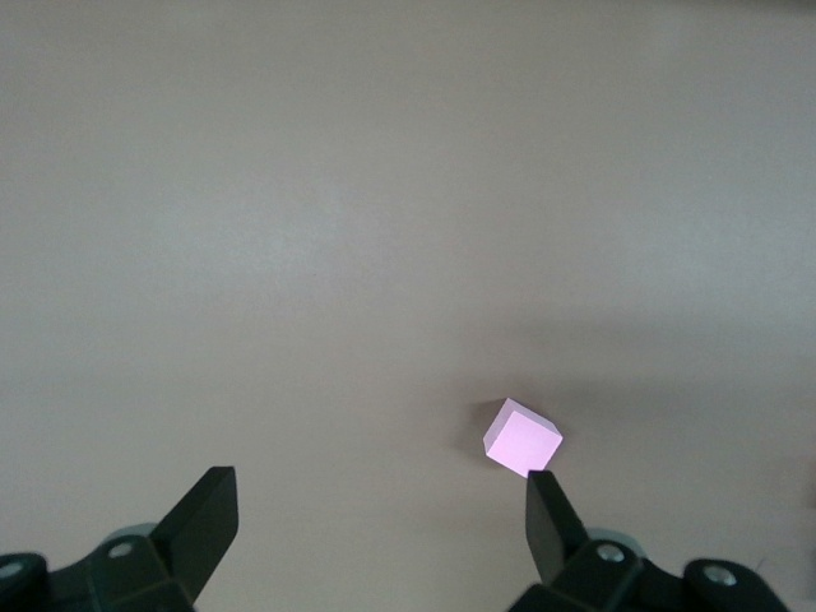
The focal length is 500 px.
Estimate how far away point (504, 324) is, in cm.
59.9
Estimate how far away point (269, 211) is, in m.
0.598
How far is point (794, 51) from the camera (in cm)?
56.8
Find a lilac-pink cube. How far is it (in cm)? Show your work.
Position in the image: (523, 440)
Edges: (493, 423), (550, 457)
Size in pixels = √((550 − 493)² + (457 − 423)²) = 66 px
Physical size ≈ 7.2 cm
Distance = focal length × physical size ÷ size in pixels = 500 × 7.2 ÷ 66 = 54.5 cm
